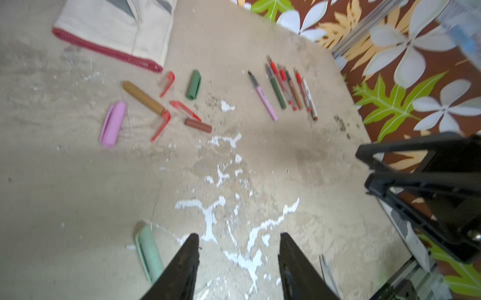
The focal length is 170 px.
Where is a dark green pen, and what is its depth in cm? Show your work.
Location: (271, 76)
Edges: (266, 63), (285, 108)
Size in pixels = √((285 − 266)² + (108 − 63)²) = 49 px
True size ≈ 12.2 cm
Distance = focal length × true size / size in pixels = 170 × 12.2 / 49 = 42.3 cm
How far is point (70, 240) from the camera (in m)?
0.16
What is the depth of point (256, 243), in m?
0.25
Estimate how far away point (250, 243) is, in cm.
24.9
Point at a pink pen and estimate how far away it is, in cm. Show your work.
Location: (264, 99)
Edges: (248, 71), (276, 120)
Size in pixels = √((276 − 248)² + (120 − 71)²) = 56 px
True size ≈ 12.2 cm
Distance = focal length × true size / size in pixels = 170 × 12.2 / 56 = 37.0 cm
